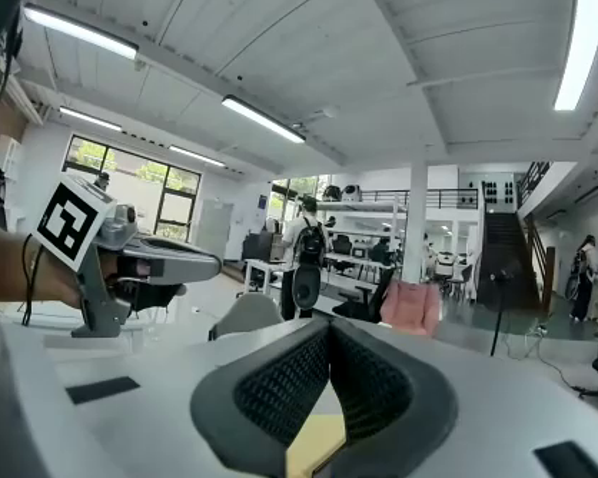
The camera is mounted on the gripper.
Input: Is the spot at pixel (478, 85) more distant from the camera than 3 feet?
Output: Yes
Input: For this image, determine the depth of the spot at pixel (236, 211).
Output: The camera is 19.2 feet from the spot at pixel (236, 211).
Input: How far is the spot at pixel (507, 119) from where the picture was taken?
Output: The camera is 5.2 feet from the spot at pixel (507, 119).
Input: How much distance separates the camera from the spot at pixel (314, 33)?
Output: Depth: 4.4 feet.
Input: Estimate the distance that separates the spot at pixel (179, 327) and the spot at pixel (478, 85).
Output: Straight line: 13.8 feet.
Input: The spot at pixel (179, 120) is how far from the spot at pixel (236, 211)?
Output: Straight line: 9.3 feet.
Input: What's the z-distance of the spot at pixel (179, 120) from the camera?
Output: Looks like 11.3 feet.
